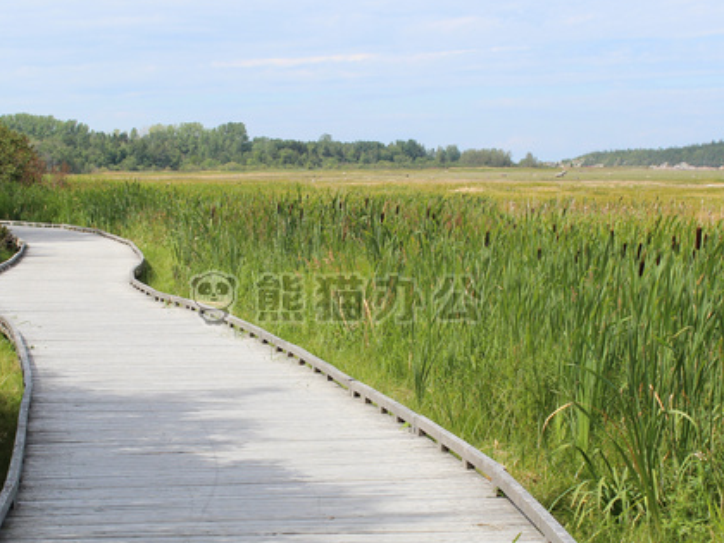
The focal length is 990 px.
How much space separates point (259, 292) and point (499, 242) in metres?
3.89

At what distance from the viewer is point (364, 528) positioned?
4905 millimetres

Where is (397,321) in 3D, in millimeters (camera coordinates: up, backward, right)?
(-462, -9112, 323)

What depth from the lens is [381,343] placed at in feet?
29.4

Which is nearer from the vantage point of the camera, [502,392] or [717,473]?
[717,473]

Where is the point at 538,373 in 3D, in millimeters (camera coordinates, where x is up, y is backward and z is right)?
(-657, -6405, 1137)

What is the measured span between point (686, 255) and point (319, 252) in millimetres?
5070

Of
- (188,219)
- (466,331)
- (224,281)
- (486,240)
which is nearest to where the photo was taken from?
(466,331)

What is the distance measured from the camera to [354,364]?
909cm

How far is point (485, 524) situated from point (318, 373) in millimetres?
4101

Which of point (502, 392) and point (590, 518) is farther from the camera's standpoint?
point (502, 392)

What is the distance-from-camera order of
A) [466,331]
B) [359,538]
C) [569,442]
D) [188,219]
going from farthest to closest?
[188,219] → [466,331] → [569,442] → [359,538]

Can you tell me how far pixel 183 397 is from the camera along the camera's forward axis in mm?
7925

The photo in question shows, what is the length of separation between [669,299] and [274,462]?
2586 mm

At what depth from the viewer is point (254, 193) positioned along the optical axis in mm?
24204

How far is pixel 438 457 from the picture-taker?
6.10 metres

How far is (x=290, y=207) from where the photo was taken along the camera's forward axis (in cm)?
1559

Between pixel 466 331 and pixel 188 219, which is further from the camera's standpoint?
pixel 188 219

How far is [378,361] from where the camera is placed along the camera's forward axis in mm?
8777

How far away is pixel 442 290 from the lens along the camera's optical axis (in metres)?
8.95

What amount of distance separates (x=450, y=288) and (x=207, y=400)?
2366 millimetres

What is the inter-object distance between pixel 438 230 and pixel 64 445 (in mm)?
6086

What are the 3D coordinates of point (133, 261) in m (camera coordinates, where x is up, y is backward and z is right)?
(0.20, -18.91, -4.38)
